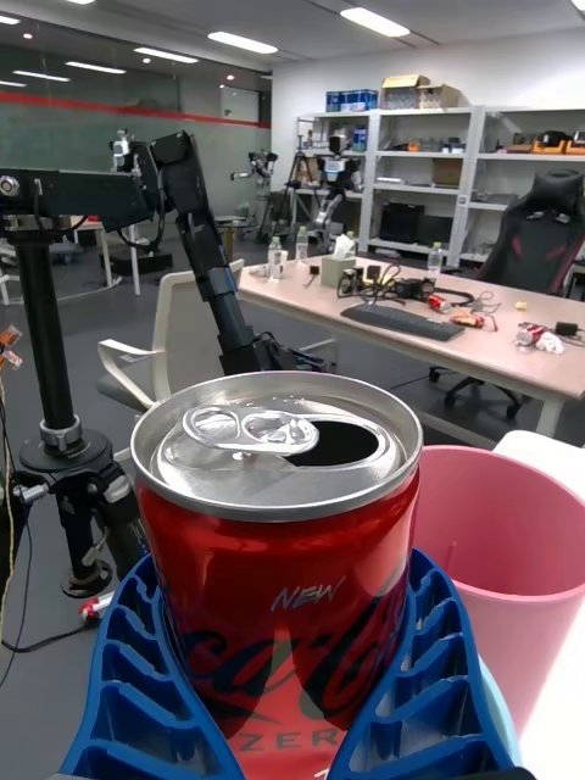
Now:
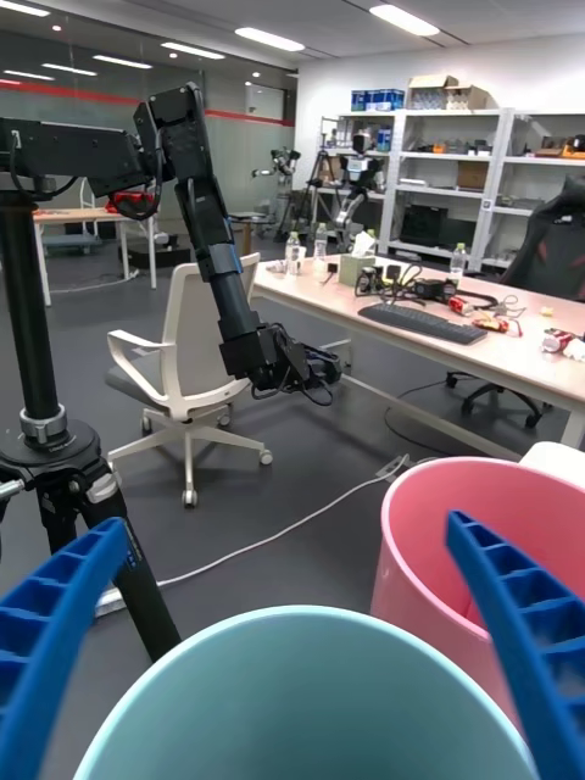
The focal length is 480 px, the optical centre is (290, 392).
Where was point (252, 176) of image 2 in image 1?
[231, 179]
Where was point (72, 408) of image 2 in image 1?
hidden
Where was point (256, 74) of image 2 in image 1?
[230, 77]
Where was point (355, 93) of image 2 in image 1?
[329, 94]
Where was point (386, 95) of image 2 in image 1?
[360, 96]
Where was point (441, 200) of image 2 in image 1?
[418, 197]
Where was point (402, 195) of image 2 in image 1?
[380, 194]
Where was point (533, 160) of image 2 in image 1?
[505, 156]
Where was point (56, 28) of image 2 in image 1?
[27, 36]
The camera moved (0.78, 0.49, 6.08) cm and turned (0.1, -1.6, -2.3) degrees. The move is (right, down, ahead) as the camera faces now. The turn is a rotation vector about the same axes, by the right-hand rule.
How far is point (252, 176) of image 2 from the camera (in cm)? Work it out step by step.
Same point in image 1: (231, 179)
Lens distortion: small
With the camera's turn undone = (231, 179) rotated by (-0.1, 1.6, 2.3) degrees = (253, 179)
Parallax in y = 179 − 176 = 3 px, too small to triangulate
Estimated depth ≈ 747.2 cm
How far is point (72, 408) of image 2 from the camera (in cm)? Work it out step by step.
Same point in image 1: hidden, so can't triangulate
Estimated depth ≈ 253.4 cm
